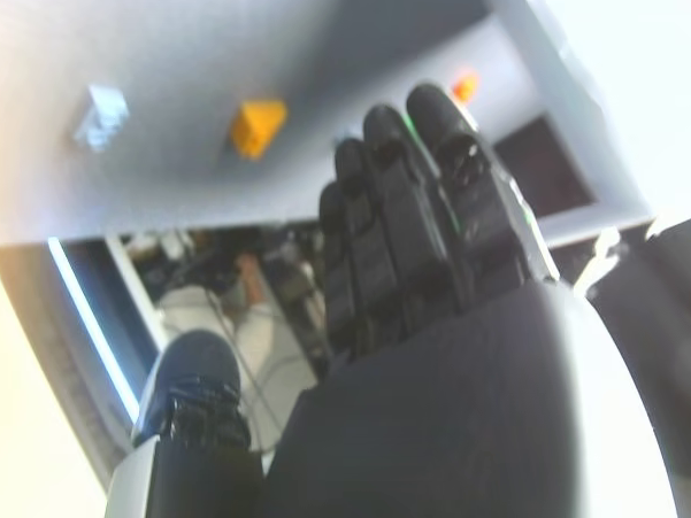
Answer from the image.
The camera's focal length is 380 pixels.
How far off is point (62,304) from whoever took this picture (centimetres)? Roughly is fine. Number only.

49

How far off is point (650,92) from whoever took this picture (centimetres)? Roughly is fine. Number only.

11

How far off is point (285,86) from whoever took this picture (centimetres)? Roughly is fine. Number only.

26

